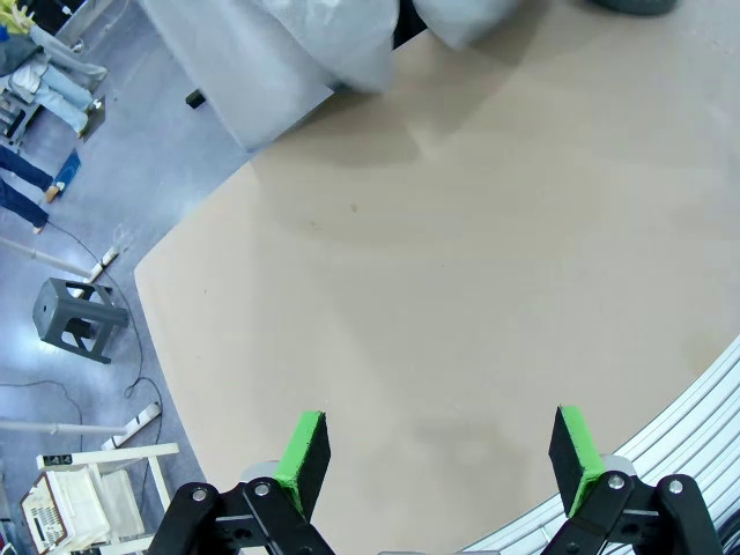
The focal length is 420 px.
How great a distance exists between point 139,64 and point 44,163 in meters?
1.329

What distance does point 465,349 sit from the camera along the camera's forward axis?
42.8cm

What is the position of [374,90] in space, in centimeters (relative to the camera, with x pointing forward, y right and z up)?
(53.4, 0.7, 26.4)

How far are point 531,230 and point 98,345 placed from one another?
84.17 inches

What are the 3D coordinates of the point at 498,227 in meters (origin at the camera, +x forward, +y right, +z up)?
(0.446, 0.144, 0.062)

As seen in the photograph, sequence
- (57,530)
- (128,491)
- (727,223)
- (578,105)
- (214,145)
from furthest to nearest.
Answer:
(214,145), (128,491), (57,530), (578,105), (727,223)

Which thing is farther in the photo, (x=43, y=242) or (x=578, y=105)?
(x=43, y=242)

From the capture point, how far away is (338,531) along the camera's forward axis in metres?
0.424

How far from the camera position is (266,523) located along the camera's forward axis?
0.265ft

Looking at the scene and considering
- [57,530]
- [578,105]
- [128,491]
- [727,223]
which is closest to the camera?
[727,223]

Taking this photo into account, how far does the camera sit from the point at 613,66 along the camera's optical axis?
43.5 centimetres

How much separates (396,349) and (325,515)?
0.213 meters

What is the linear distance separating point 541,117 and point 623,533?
487 millimetres

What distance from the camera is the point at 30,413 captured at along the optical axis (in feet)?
6.866

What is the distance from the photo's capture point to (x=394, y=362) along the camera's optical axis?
452 millimetres

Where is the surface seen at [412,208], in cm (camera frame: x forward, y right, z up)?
(48.8, 5.1, 8.8)

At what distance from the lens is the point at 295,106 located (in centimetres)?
53.3

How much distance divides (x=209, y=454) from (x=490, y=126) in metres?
0.562

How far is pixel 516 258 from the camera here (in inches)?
16.96

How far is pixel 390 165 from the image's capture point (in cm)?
51.3

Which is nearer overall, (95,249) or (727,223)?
(727,223)

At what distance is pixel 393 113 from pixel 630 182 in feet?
1.034
